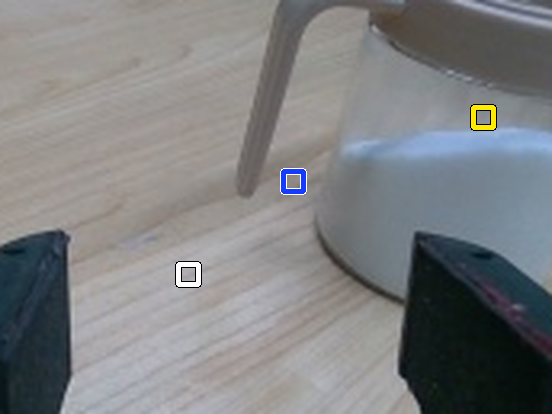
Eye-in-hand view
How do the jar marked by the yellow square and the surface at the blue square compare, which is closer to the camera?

jar marked by the yellow square

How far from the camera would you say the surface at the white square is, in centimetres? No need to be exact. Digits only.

22

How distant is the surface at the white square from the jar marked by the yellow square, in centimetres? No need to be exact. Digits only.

10

